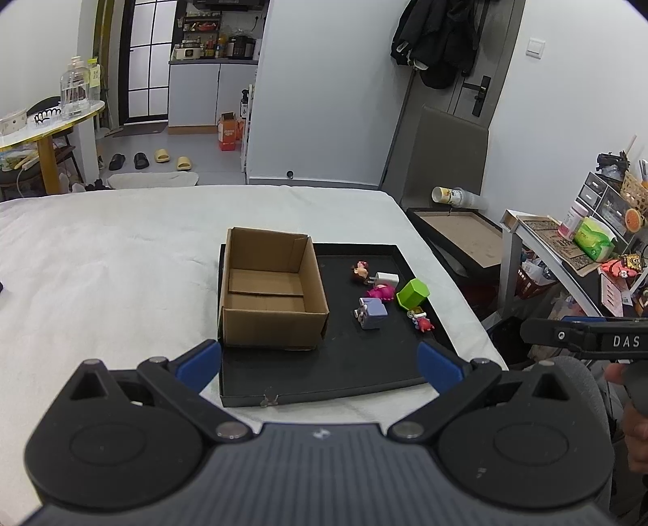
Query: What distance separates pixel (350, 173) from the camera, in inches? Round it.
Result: about 82 inches
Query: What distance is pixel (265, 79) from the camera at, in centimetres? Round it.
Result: about 155 centimetres
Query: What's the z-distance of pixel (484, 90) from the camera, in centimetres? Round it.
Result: about 108 centimetres
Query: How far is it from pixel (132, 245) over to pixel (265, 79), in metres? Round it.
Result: about 1.44 metres
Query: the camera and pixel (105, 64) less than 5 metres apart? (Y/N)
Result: Y
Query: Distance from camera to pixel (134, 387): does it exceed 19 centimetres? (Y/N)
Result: N
